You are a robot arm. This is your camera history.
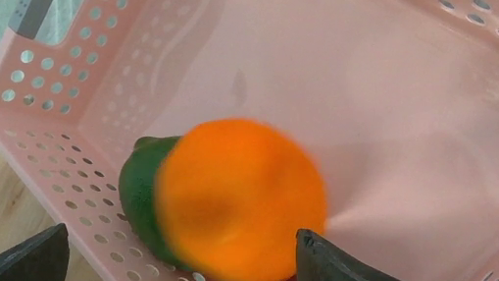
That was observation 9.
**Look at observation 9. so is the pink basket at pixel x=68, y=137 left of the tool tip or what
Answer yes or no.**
Yes

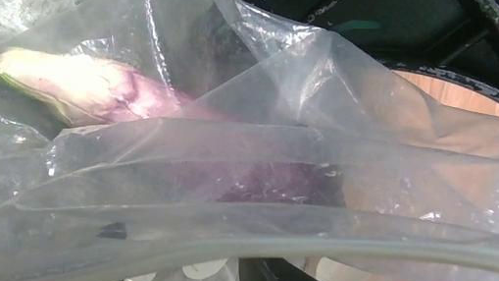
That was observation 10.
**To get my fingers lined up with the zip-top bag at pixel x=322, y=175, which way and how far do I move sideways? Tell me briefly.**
1.7in to the right, roughly.

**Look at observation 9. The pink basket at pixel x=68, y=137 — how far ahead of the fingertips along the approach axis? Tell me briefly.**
6.0in or so.

